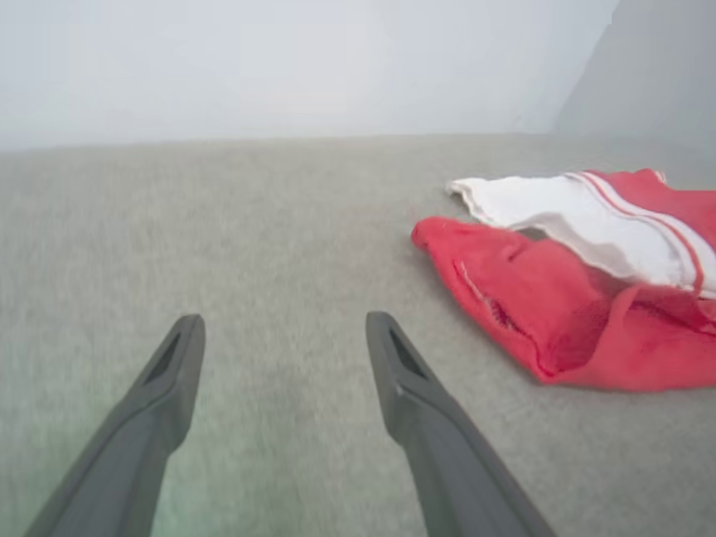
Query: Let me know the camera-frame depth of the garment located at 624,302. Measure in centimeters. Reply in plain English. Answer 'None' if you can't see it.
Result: The distance between the lens and the garment located at 624,302 is 18.9 centimetres.
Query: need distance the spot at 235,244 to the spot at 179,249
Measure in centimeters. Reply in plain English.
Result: Going straight from the spot at 235,244 to the spot at 179,249 covers 2.9 centimetres.
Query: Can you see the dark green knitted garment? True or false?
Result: False.
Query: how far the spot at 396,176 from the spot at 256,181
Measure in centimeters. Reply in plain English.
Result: The distance separating the spot at 396,176 and the spot at 256,181 is roughly 10.5 centimetres.
